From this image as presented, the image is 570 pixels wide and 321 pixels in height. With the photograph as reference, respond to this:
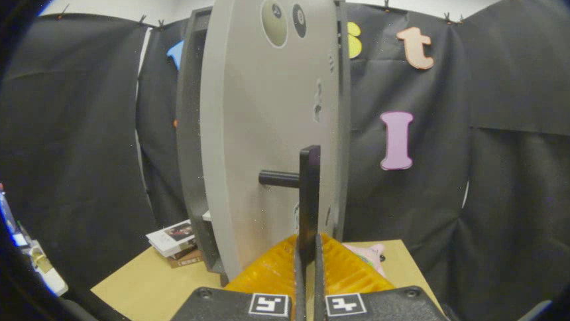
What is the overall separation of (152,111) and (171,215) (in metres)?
0.584

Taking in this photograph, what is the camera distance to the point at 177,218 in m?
0.917

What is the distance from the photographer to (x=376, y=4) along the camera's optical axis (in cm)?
75.2

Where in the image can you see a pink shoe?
(370, 255)

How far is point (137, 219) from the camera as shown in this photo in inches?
32.70

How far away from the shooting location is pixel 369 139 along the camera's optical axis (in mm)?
817

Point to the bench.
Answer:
[153,288]

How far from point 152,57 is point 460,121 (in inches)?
64.05

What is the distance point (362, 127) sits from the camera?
81.9cm

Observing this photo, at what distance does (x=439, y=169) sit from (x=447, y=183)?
0.094 meters

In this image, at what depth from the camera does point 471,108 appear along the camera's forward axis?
2.427 feet

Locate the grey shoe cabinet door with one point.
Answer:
(258, 129)

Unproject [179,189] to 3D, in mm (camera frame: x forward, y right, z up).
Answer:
(896, -492, -156)

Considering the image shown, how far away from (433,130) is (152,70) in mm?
1416

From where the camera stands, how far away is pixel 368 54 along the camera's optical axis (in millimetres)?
795

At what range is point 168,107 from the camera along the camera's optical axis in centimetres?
86.5

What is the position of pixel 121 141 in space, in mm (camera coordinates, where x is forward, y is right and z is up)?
(788, -786, 90)
